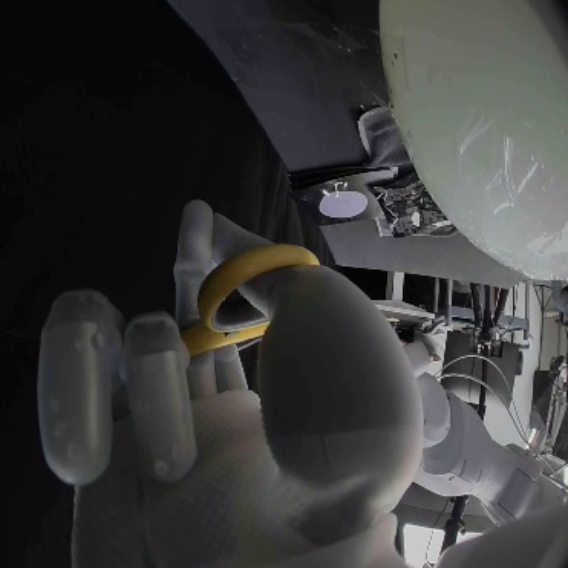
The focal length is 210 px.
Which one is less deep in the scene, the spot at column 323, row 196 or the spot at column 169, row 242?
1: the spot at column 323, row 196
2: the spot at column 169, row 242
1
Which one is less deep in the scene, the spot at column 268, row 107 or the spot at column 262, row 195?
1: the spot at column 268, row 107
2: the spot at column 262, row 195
1
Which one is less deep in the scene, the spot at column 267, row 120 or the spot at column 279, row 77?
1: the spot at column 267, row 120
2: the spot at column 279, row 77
2
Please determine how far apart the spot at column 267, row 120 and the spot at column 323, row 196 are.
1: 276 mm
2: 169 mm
2
